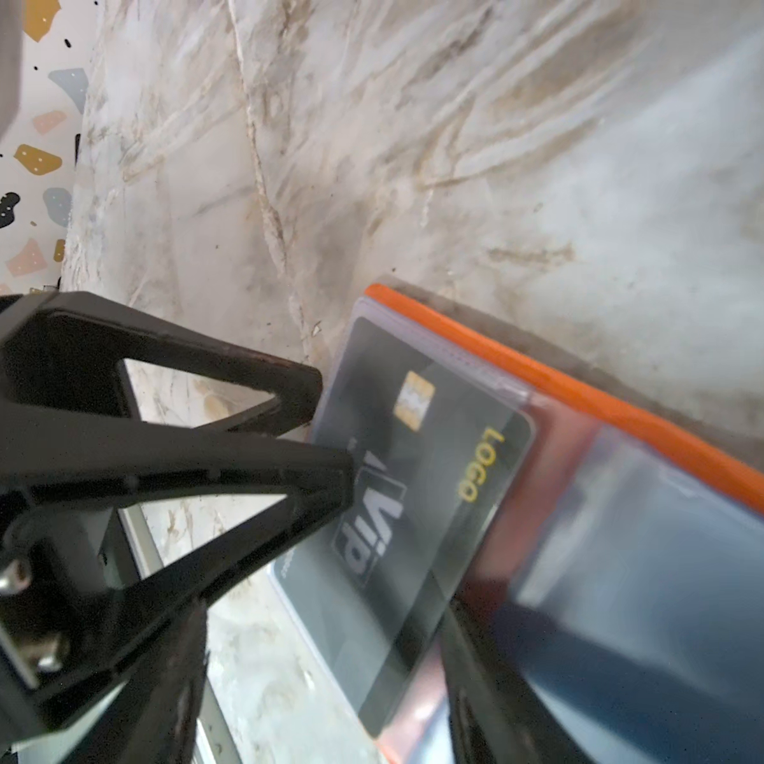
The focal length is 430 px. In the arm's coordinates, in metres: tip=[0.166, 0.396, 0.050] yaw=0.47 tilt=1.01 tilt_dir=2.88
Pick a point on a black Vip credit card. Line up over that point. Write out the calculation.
Black Vip credit card: pixel (436, 438)
Where the gripper would land: (373, 603)
Gap right in the image ≈ 0.020 m
Gap up in the image ≈ 0.038 m
Image right, in the arm's axes = (cos(yaw), sin(yaw)) = (cos(0.47), sin(0.47)) = (0.892, 0.453)
Image up, in the arm's axes = (-sin(yaw), cos(yaw)) = (-0.453, 0.892)
Move = gap right × image right + gap up × image up = 0.020 × (0.892, 0.453) + 0.038 × (-0.453, 0.892) = (0.001, 0.043) m
Goal = tip + move = (0.166, 0.396) + (0.001, 0.043) = (0.167, 0.439) m
Distance to move = √(0.001² + 0.043²) = 0.043 m
Already lined up (within 0.02 m)? 0.043 ≥ 0.02, so no
